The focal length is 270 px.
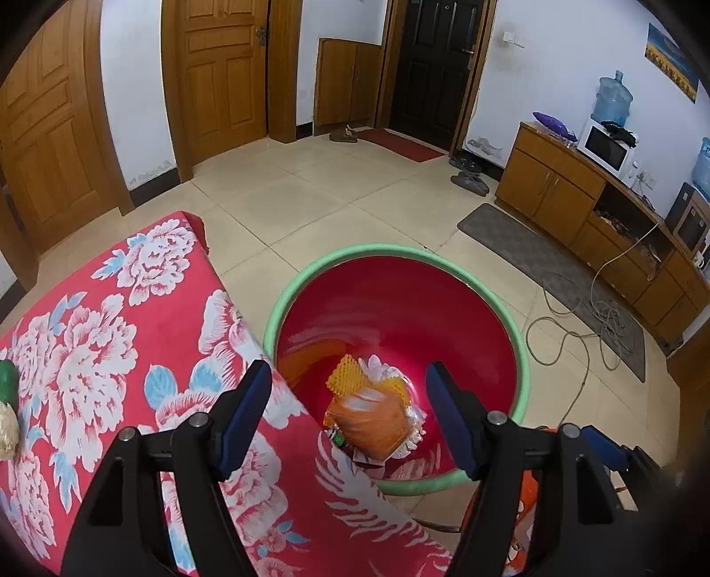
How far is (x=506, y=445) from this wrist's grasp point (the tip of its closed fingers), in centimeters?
8.4

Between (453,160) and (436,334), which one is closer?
(436,334)

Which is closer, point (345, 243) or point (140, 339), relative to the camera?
point (140, 339)

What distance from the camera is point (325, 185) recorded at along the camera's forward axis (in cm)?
145.1

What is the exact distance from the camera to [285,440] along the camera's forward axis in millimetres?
156

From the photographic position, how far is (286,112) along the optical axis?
67.68 inches

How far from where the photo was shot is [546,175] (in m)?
1.14

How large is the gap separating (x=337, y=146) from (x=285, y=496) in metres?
2.17

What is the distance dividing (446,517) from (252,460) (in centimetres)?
62.8

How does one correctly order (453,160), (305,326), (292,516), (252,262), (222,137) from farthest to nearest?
(453,160) > (222,137) > (252,262) > (305,326) > (292,516)

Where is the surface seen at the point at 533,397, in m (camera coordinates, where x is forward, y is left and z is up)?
(0.726, -0.615, -0.353)

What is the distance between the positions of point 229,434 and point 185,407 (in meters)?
0.13

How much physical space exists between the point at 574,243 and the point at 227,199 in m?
2.00

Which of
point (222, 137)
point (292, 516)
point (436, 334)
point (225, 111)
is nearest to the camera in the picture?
point (292, 516)

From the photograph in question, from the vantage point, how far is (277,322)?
232 millimetres

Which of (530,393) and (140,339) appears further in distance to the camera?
(530,393)

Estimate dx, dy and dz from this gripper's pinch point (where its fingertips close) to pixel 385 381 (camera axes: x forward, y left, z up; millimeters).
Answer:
(270, -52, -99)

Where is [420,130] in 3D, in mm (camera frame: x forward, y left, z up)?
(2194, -655, 1546)

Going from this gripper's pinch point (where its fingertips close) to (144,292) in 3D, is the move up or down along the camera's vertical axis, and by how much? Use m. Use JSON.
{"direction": "up", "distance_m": 0.036}

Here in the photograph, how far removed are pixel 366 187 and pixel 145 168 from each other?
136.9cm

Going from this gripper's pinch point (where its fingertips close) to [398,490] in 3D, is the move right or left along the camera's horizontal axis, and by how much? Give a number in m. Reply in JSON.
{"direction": "right", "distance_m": 0.034}

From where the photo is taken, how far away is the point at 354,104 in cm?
205.2

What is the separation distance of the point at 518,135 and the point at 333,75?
149.0 cm

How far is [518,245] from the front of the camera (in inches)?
49.88

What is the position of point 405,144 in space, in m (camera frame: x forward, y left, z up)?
(2.106, -0.470, 1.311)

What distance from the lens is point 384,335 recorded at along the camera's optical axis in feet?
1.33

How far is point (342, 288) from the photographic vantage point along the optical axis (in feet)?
0.99
